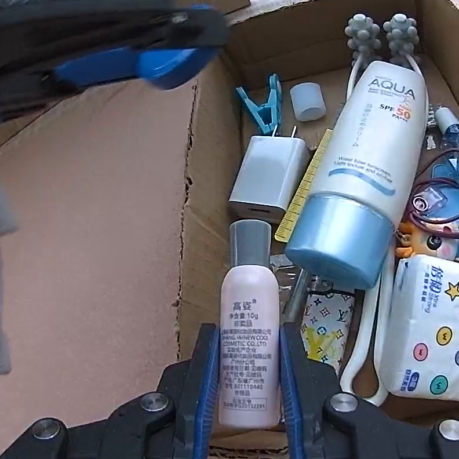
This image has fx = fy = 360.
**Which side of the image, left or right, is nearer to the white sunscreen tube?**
right

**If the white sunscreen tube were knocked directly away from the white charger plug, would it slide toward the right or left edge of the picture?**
right

